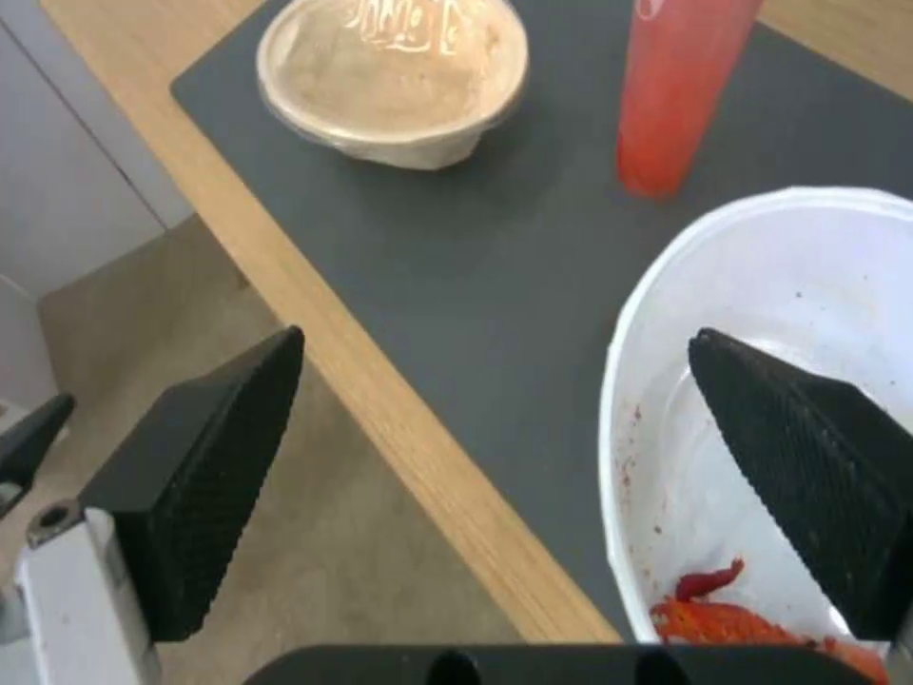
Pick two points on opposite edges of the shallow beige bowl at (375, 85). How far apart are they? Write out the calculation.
Physical span: about 19.6 cm
Endpoints: (260, 85), (522, 85)
Apparent span = 522 - 260 = 262 px
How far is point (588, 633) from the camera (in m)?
0.261
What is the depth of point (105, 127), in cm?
115.9
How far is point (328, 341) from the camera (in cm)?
33.7
